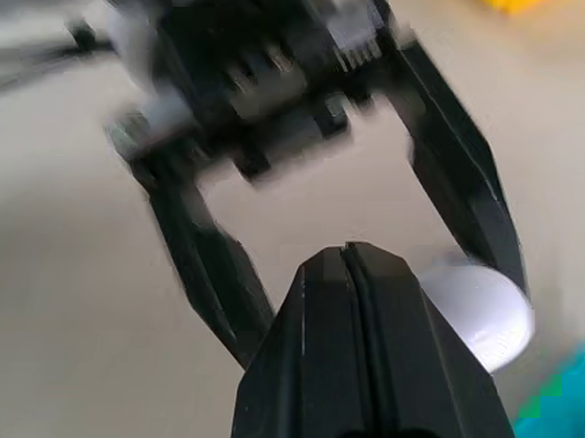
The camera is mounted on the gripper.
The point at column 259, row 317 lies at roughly 133 mm from the camera.
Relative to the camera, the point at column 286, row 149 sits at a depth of 156 mm.
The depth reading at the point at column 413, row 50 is 143 mm.
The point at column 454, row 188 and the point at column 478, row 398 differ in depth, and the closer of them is the point at column 478, row 398.
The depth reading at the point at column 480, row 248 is 137 mm.
